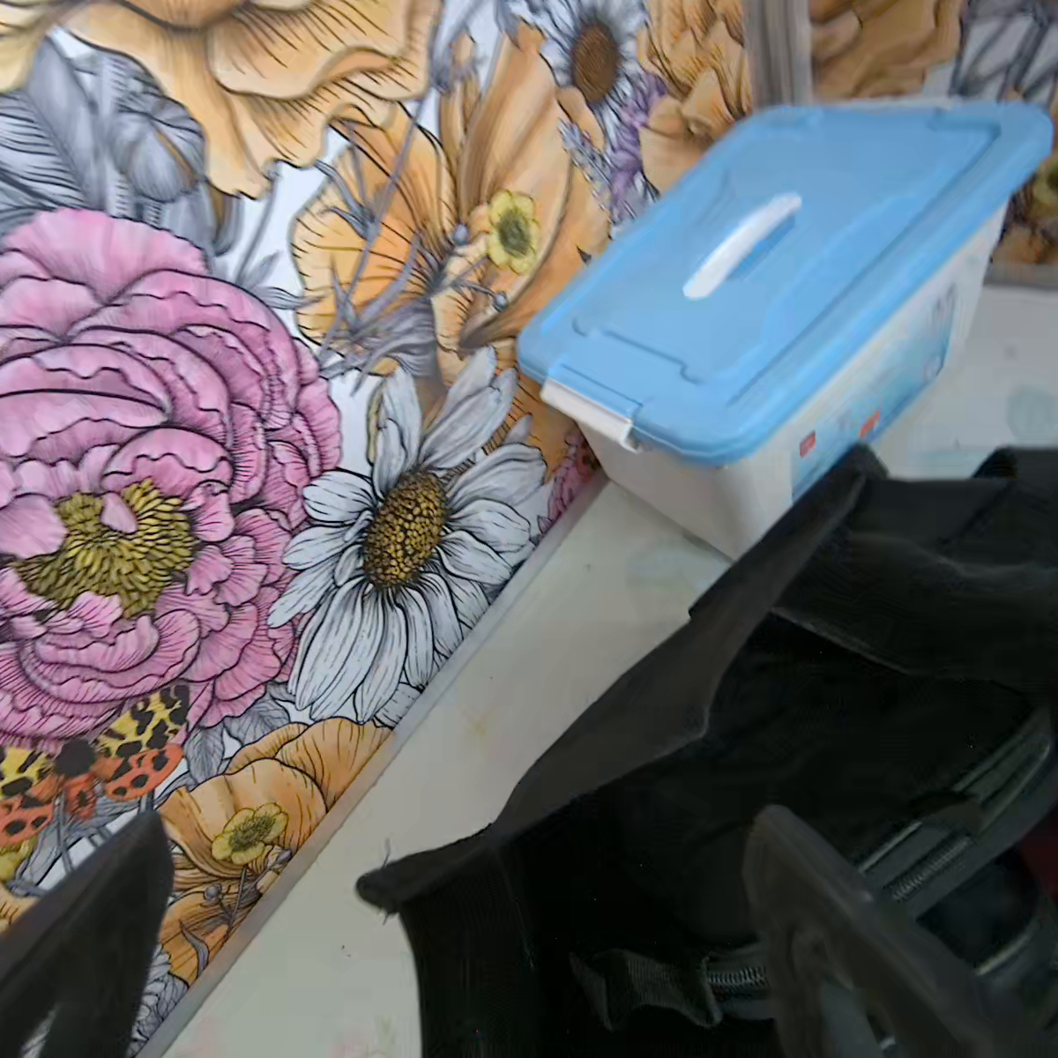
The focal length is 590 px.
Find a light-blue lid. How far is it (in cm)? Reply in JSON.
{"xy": [882, 185], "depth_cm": 42.5}
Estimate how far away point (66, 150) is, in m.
0.31
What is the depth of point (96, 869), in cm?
7.7
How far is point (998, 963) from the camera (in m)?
0.17
